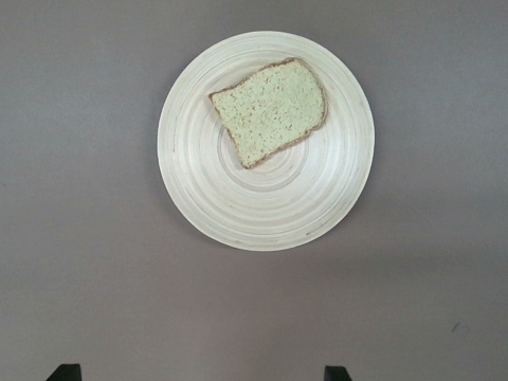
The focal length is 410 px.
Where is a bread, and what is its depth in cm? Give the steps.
Pixel: (275, 106)
Edge pixels: (227, 132), (321, 85)
Size in the image = √((321 - 227)² + (132 - 85)²) = 105 px
True size ≈ 14.1 cm
Distance from the camera = focal length × true size / size in the image = 410 × 14.1 / 105 = 55.1 cm
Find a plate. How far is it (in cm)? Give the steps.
Pixel: (278, 204)
Edge pixels: (266, 32), (266, 250)
Size in the image = 250 - 32 = 218 px
True size ≈ 30.0 cm
Distance from the camera = focal length × true size / size in the image = 410 × 30.0 / 218 = 56.4 cm
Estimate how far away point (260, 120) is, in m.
0.574
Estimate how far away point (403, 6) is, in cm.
56.7
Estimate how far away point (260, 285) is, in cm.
65.8
